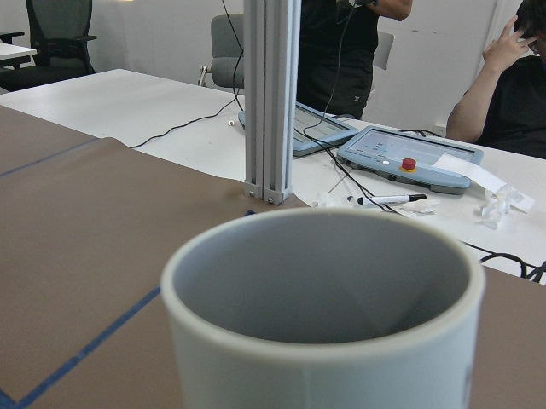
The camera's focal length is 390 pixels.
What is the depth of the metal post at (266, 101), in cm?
51.5
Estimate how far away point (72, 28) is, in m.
2.661
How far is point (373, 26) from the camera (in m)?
1.479
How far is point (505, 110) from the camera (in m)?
1.238
